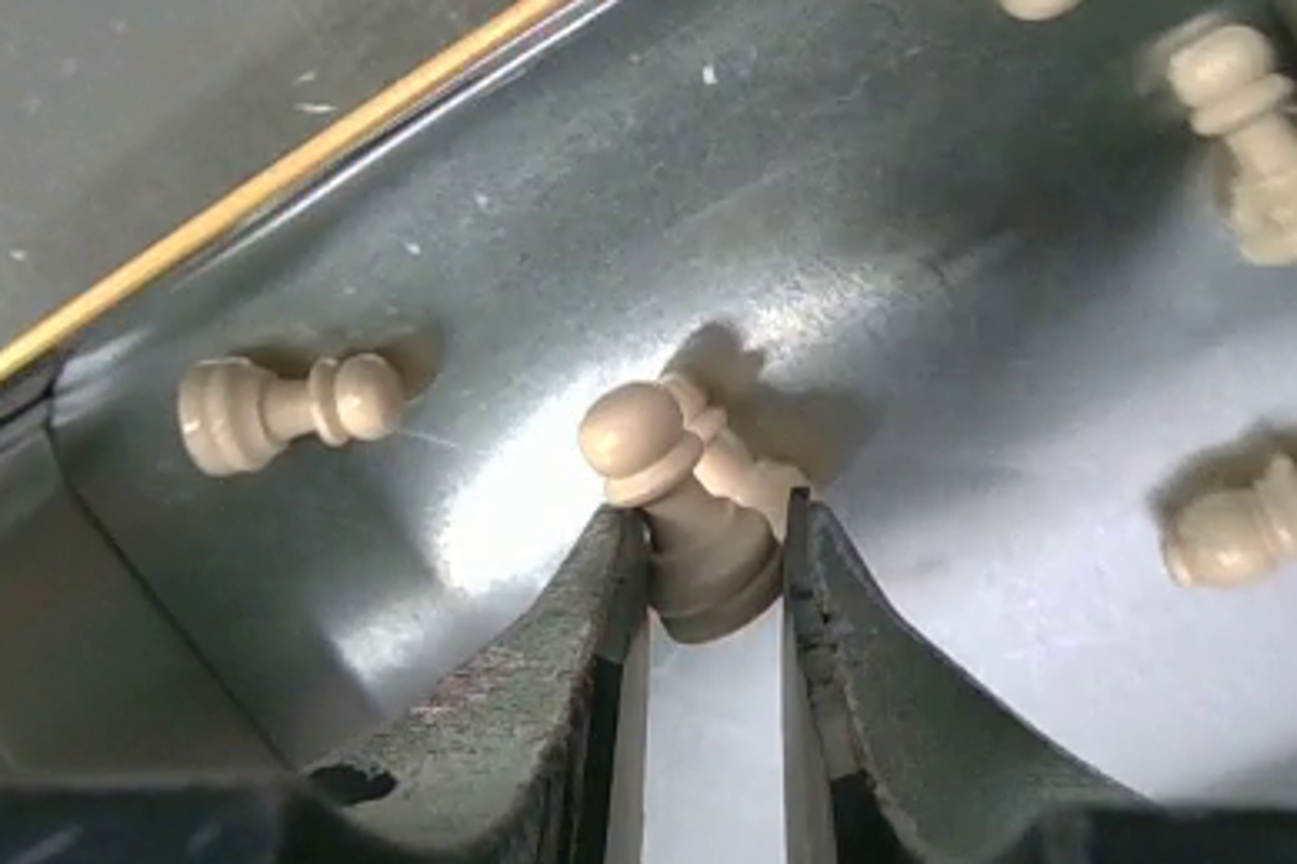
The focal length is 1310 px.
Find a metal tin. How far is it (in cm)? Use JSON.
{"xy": [761, 145], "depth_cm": 17.0}
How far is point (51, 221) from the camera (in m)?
0.189
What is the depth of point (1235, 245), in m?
0.167
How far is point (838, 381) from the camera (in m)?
0.180
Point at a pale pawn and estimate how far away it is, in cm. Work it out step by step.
Pixel: (715, 548)
Edges: (621, 386), (741, 625)
Size in the image = sqrt((741 - 621)^2 + (625 - 386)^2) = 267 px
True size: about 2.8 cm
Distance from the camera = focal length * true size / size in the image = 1310 * 2.8 / 267 = 13.7 cm
